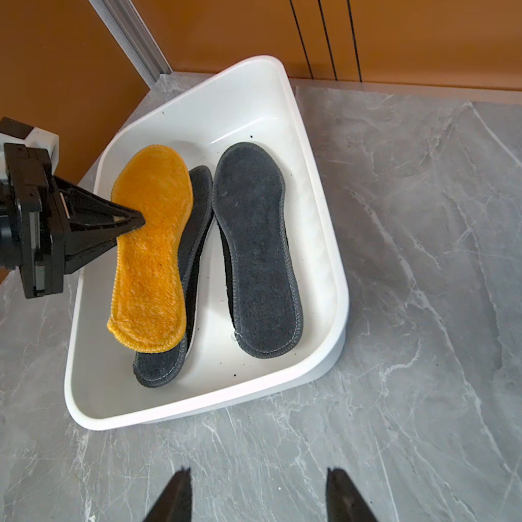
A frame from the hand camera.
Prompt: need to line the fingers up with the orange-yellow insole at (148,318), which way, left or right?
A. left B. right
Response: A

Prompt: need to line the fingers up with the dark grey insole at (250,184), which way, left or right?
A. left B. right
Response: A

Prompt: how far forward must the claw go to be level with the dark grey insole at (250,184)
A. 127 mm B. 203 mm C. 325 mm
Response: C

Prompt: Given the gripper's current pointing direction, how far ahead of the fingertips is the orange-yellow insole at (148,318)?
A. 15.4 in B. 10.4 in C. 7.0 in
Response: C

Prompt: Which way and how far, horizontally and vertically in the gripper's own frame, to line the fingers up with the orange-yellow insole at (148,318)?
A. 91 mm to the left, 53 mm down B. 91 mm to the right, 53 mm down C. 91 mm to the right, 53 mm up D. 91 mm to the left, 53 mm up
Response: A

